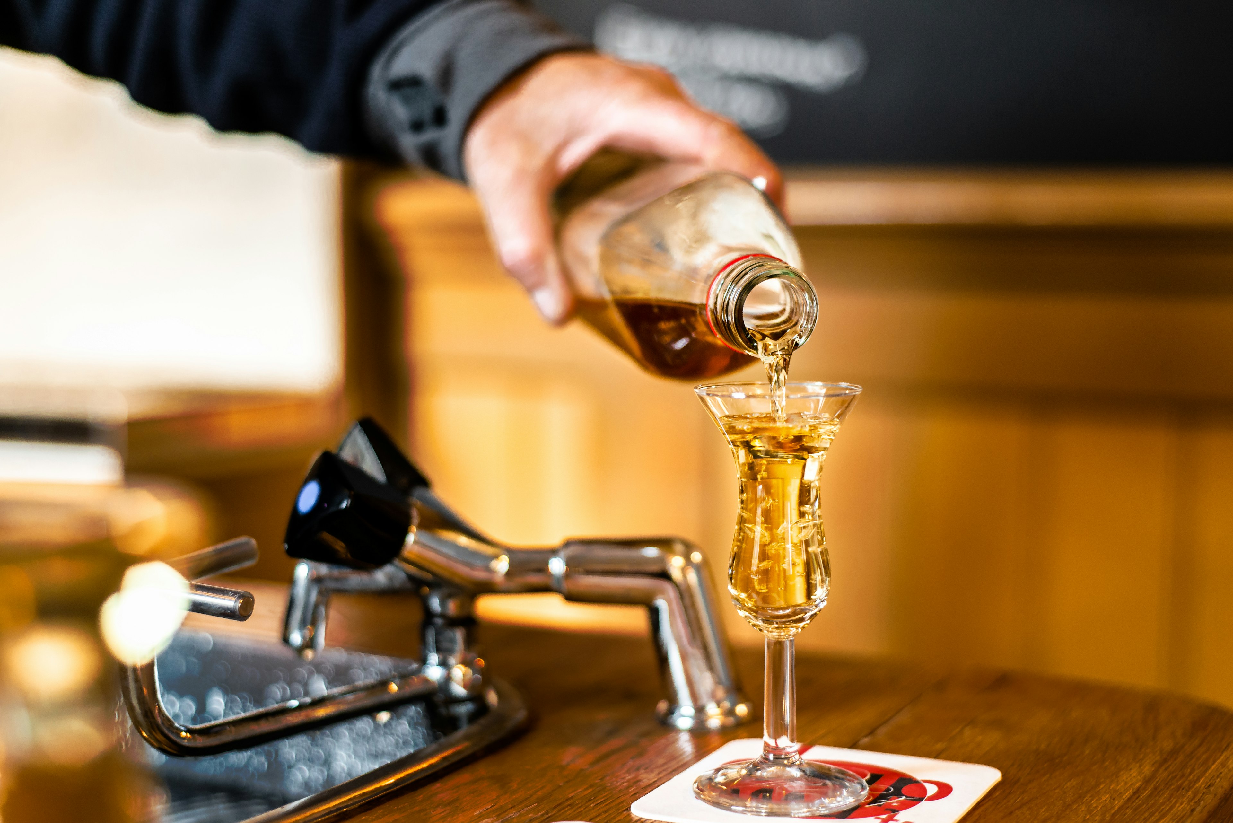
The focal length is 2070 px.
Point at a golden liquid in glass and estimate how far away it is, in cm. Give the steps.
Position in the image: (779, 520)
Edges: (779, 421), (779, 635)
Size in pixels = 635 - 421 = 214 px
Physical size ≈ 7.2 cm
Depth = focal length × physical size / size in pixels = 2070 × 7.2 / 214 = 69.6 cm
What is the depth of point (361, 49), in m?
0.928
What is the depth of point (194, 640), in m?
0.922
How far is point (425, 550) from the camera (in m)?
0.786
